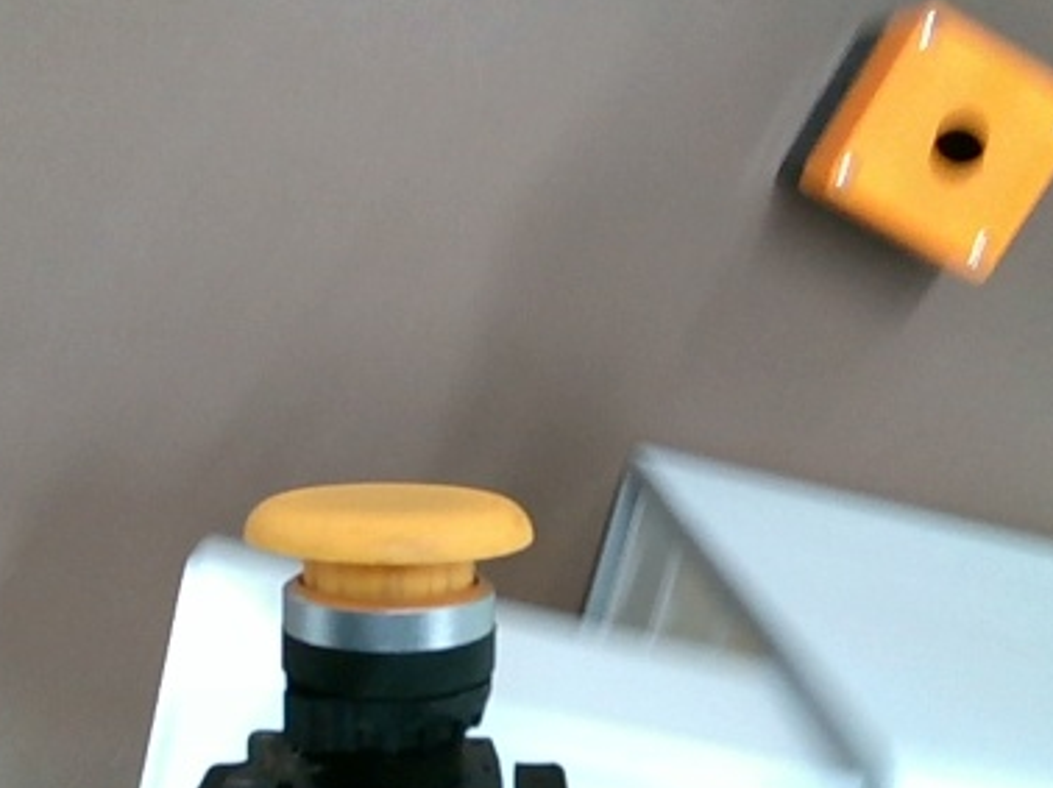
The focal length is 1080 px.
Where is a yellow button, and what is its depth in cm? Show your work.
Location: (954, 129)
Edge pixels: (889, 236), (1005, 43)
Apparent span = √((1005 - 889)² + (236 - 43)²) = 225 px
True span ≈ 8.2 cm
Distance = focal length · true span / apparent span = 1080 · 8.2 / 225 = 39.4 cm
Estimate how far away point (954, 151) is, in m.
0.422
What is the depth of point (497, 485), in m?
0.510
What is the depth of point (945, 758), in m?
0.250
